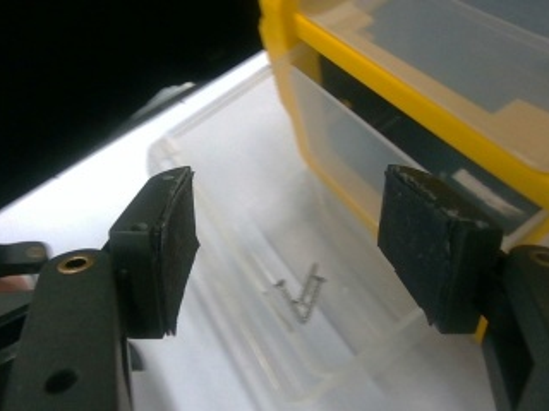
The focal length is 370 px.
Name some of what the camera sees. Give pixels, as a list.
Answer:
- clear drawer (242,223)

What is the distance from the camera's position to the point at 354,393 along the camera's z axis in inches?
7.40

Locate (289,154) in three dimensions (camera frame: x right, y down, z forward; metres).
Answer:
(0.011, -0.038, 0.277)

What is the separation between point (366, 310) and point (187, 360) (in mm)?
105

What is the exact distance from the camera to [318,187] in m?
0.257

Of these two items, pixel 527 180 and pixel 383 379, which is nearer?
pixel 527 180

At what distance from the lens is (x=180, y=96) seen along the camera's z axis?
0.338 meters

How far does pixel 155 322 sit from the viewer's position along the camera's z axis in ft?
0.247

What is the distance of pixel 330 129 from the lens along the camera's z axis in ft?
0.579

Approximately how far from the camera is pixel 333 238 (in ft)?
0.773

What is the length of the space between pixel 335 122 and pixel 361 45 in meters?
0.036

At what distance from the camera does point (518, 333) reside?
68 mm

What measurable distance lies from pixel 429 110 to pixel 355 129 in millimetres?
35

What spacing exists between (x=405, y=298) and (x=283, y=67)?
0.454 feet

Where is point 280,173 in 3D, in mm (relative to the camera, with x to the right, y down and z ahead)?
(4, -23, 270)

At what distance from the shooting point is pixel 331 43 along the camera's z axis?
5.82 inches

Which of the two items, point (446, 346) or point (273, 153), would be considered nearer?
point (446, 346)

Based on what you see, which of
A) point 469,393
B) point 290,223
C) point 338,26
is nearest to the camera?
point 338,26
